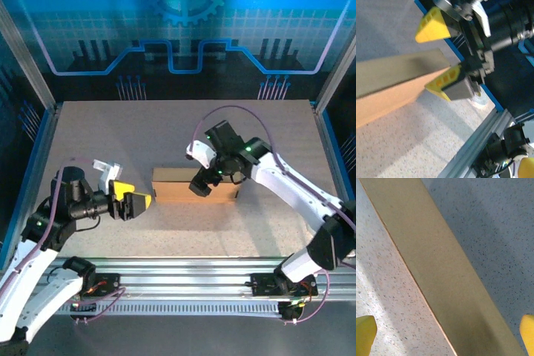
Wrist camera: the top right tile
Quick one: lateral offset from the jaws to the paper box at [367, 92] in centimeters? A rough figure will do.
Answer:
Left 8 cm
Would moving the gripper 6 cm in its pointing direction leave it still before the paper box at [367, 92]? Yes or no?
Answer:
Yes
